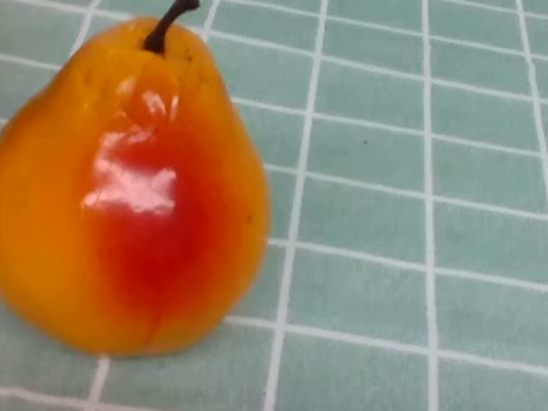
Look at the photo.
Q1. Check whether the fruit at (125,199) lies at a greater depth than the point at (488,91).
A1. nope

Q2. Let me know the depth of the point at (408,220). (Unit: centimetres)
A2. approx. 40.9 centimetres

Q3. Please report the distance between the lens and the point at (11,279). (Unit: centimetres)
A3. approx. 30.9 centimetres

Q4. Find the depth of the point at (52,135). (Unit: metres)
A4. approx. 0.302 metres

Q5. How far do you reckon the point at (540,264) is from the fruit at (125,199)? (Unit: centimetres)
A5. approx. 17.9 centimetres

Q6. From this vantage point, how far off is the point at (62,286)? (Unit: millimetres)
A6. approx. 303 millimetres

